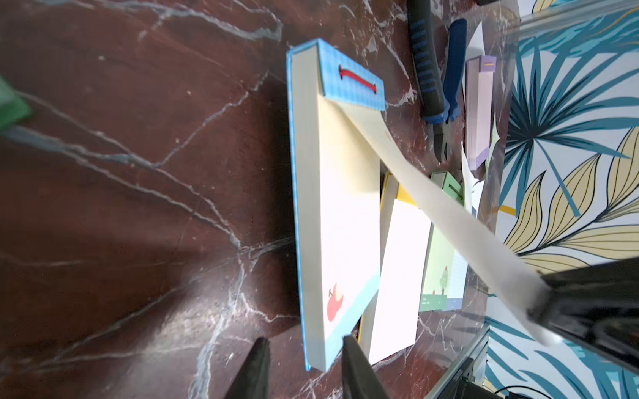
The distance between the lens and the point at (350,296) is 14.5 cm.
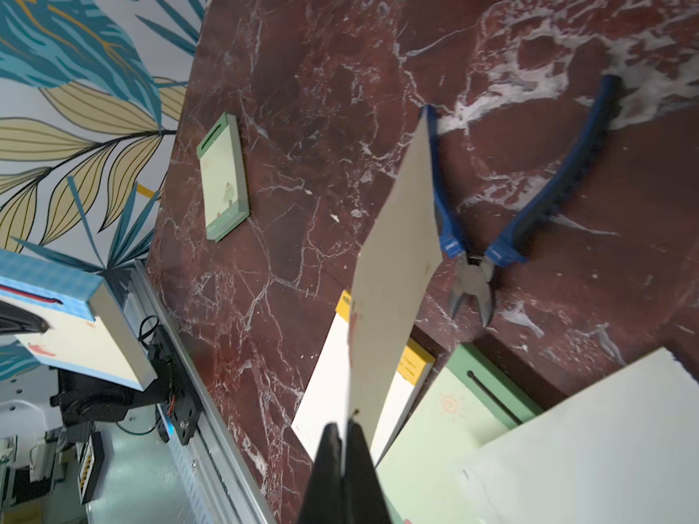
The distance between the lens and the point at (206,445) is 48.6 cm.
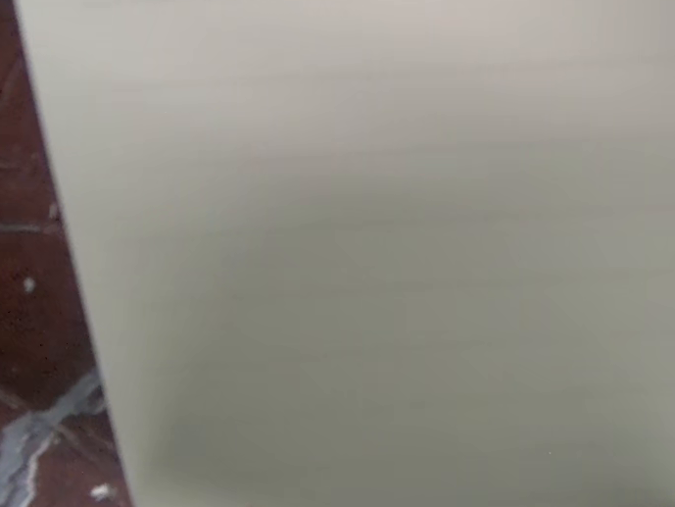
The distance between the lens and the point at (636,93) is 6.8 cm.
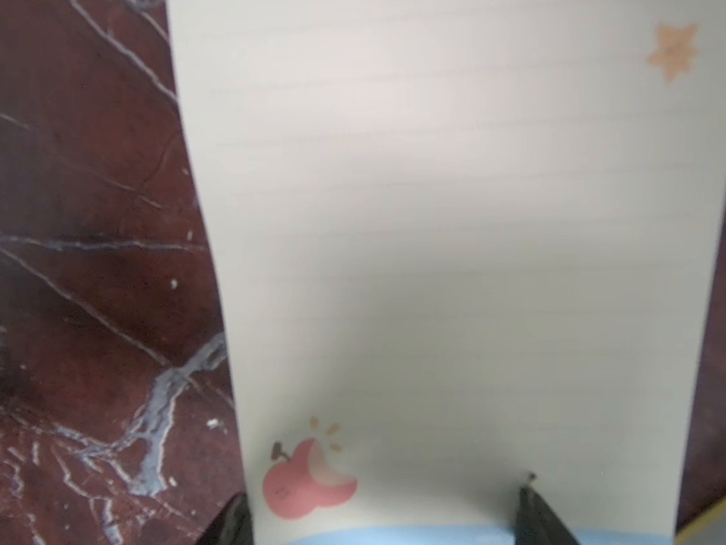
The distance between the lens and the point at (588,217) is 7.6 cm.
